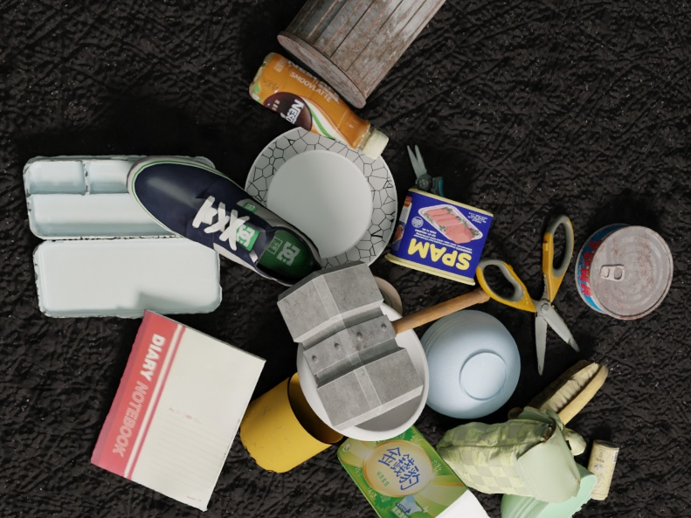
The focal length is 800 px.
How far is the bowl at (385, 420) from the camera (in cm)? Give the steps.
Edge pixels: (308, 403), (421, 345)
Real size parallel to the image plane ~ 15.4 cm
Apparent size = sqrt((421 - 308)**2 + (403 - 345)**2) = 127 px
Depth = focal length * real size / apparent size = 800 * 15.4 / 127 = 97.0 cm
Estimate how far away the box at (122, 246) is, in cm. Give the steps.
Edge pixels: (32, 259), (219, 259)
Real size parallel to the image plane ~ 21.4 cm
Apparent size = 219 - 32 = 187 px
Depth = focal length * real size / apparent size = 800 * 21.4 / 187 = 91.6 cm
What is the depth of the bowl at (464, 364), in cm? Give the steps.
Edge pixels: (470, 309), (470, 419)
Real size parallel to the image plane ~ 14.6 cm
Apparent size = 419 - 309 = 110 px
Depth = focal length * real size / apparent size = 800 * 14.6 / 110 = 106.2 cm
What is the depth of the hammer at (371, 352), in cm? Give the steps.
Edge pixels: (311, 375), (483, 292)
Real size parallel to the image plane ~ 22.9 cm
Apparent size = sqrt((483 - 311)**2 + (375 - 292)**2) = 191 px
Depth = focal length * real size / apparent size = 800 * 22.9 / 191 = 95.9 cm
